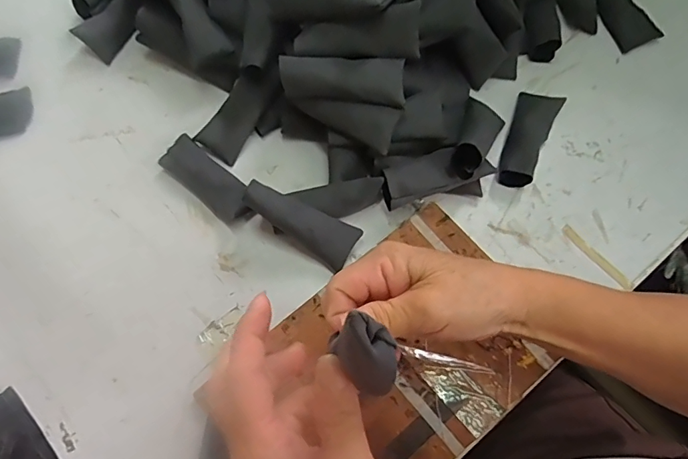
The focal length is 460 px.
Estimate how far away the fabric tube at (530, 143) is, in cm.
44.0
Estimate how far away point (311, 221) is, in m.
0.393
